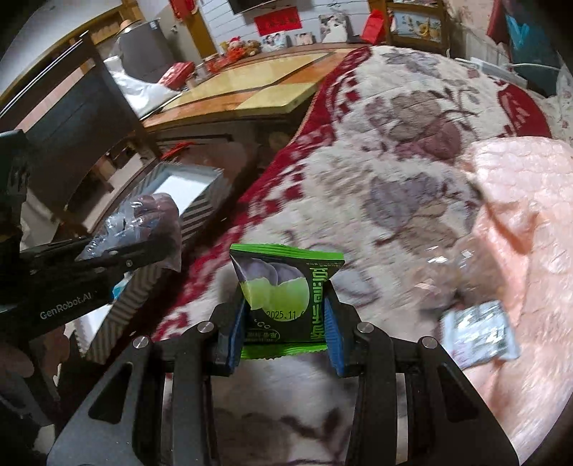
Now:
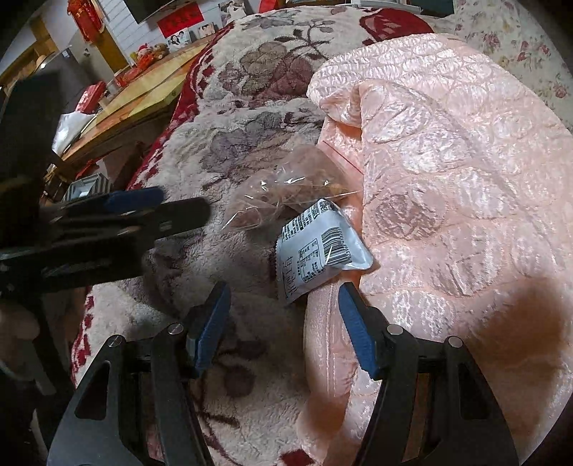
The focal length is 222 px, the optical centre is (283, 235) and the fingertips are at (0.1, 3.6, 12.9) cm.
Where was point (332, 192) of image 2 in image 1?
[498, 293]
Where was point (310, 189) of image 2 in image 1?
[484, 287]
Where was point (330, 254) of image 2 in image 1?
[498, 347]
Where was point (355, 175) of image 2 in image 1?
[510, 278]
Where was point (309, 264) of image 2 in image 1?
[483, 352]
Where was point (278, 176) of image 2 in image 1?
[459, 267]
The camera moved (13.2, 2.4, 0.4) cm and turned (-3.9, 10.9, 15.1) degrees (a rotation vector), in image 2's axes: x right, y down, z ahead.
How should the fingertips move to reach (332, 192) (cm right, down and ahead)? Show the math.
In image 1: (498, 293)
Lens distortion: too large to triangulate
Estimated depth ≈ 15.0 cm
Right of the camera = (x - centre x) · depth / focal length = (332 - 283) · 15.0 / 222 = 3.3 cm
Down from the camera = (y - centre y) · depth / focal length = (192 - 235) · 15.0 / 222 = -2.9 cm
Offset = (right, down, depth) - fingertips = (3.3, -2.9, 15.0) - (0.1, 3.6, 12.9) = (3.2, -6.5, 2.1) cm
Is that point where the fingertips would close? no
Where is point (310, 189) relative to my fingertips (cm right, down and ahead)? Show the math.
In image 1: (484, 287)
Lens distortion: too large to triangulate
Estimated depth ≈ 15.8 cm
Right of the camera = (x - centre x) · depth / focal length = (310 - 283) · 15.8 / 222 = 1.9 cm
Down from the camera = (y - centre y) · depth / focal length = (189 - 235) · 15.8 / 222 = -3.3 cm
Offset = (right, down, depth) - fingertips = (1.9, -3.3, 15.8) - (0.1, 3.6, 12.9) = (1.8, -6.9, 2.9) cm
Is that point where the fingertips would close? no
